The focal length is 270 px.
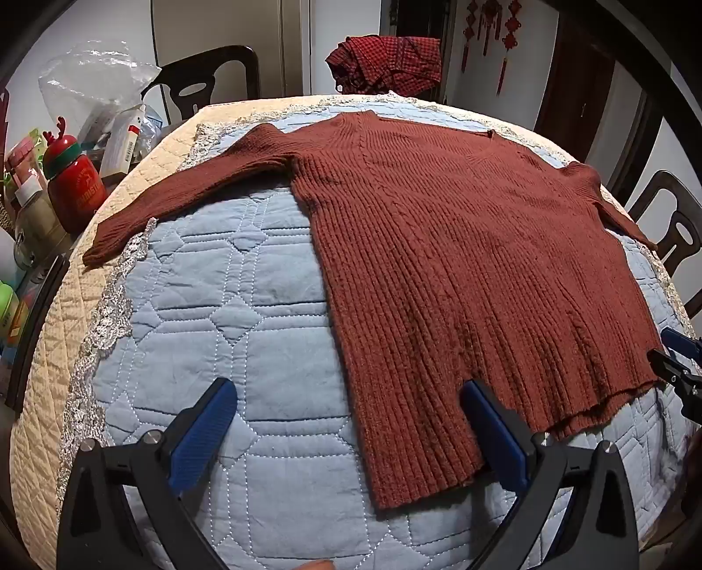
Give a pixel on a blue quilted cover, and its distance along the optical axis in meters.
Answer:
(228, 307), 0.134 meters

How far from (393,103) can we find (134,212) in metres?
0.469

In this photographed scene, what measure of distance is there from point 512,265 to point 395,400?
0.369ft

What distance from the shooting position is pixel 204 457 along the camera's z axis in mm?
74

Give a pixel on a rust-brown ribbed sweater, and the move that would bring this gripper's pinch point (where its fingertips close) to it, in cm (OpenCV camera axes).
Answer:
[439,263], offset (5.1, -5.5, 1.1)

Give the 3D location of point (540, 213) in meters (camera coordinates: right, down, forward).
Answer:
(0.178, -0.081, 0.192)

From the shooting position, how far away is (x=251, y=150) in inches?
8.53

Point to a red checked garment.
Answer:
(386, 64)

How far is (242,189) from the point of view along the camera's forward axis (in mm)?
202

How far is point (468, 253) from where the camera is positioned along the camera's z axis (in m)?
0.148

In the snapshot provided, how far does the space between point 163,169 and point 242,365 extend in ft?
1.022

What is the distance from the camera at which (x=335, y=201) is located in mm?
175

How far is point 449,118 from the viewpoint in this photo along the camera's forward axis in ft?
1.266

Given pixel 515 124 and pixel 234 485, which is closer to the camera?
pixel 234 485

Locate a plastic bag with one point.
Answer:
(88, 110)

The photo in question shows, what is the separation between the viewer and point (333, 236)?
0.156m

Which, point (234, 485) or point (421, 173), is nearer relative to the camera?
point (234, 485)

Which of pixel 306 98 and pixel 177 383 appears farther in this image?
pixel 306 98

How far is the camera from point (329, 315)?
13.4cm

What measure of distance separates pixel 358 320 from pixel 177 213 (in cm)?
17.6

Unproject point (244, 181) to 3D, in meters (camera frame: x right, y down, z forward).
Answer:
(-0.089, -0.104, 0.207)
